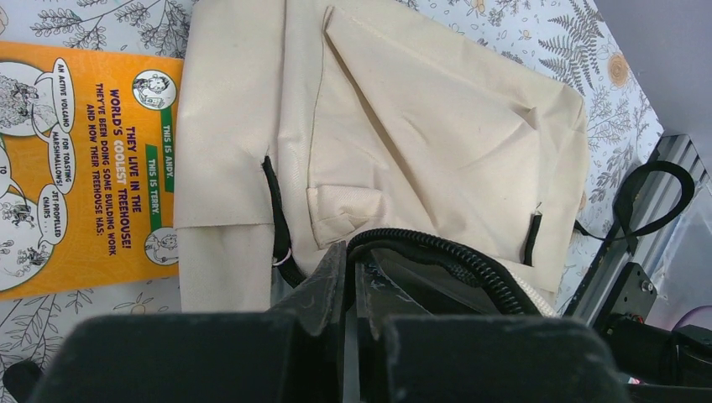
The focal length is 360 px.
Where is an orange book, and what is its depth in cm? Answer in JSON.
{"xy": [87, 101], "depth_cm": 19.9}
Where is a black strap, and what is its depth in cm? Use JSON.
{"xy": [626, 196], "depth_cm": 45.3}
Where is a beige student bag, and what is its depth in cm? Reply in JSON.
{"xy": [419, 136], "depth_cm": 28.1}
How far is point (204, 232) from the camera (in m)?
0.21
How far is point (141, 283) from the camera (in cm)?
23.3
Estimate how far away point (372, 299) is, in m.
0.09
